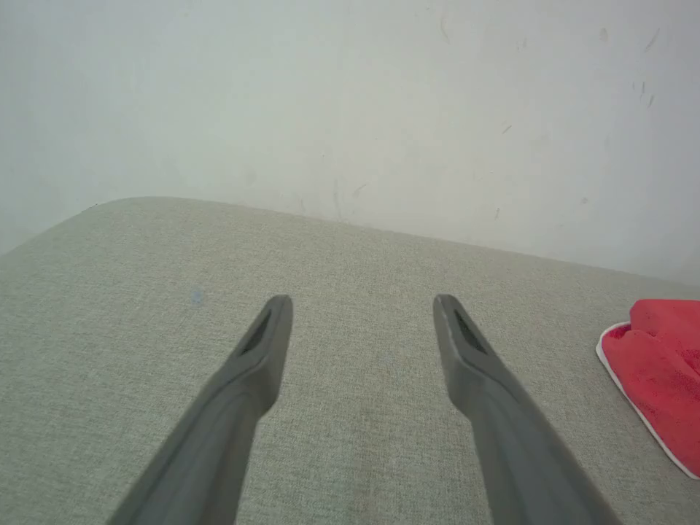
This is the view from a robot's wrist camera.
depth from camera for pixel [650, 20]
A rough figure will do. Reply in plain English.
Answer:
From where the picture was taken, pixel [650, 20] is about 41 centimetres away.
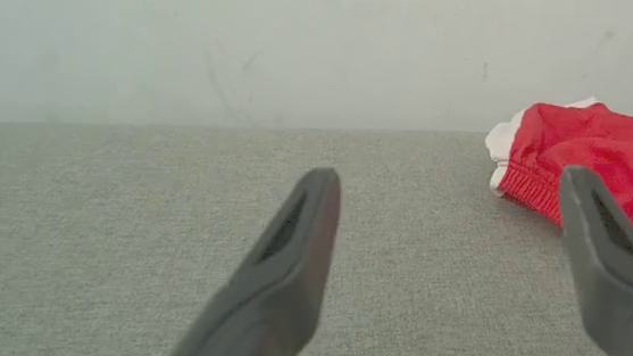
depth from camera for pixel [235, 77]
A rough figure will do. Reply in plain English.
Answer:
From where the picture was taken, pixel [235, 77] is about 58 centimetres away.
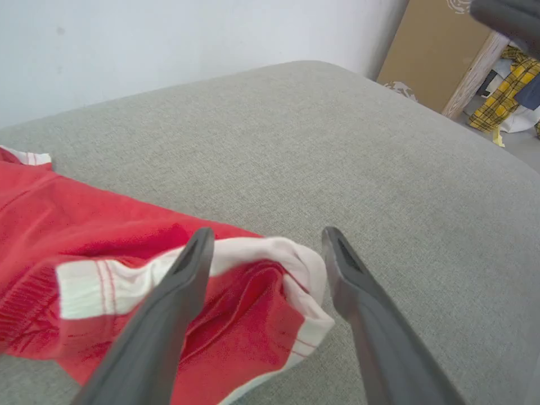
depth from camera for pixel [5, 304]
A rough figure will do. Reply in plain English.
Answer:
From where the picture was taken, pixel [5, 304] is about 12 centimetres away.
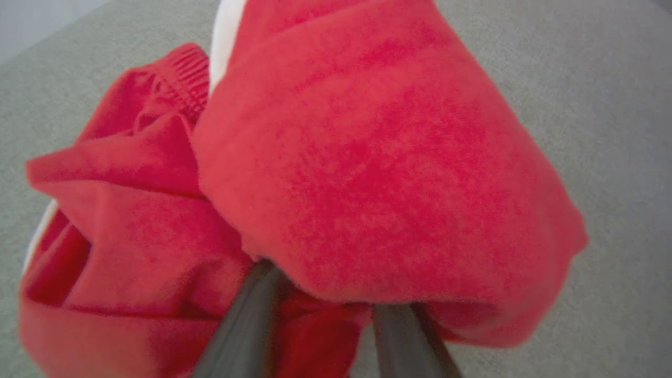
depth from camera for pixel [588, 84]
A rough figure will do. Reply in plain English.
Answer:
From where the picture was taken, pixel [588, 84] is about 18 centimetres away.
